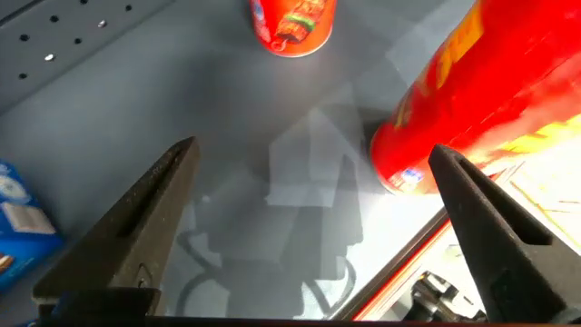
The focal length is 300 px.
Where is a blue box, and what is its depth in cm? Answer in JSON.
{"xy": [31, 240], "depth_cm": 18.4}
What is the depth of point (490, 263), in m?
0.088
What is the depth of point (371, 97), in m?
0.241
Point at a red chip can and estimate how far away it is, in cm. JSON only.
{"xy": [293, 22], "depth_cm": 22.1}
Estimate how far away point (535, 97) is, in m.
0.098
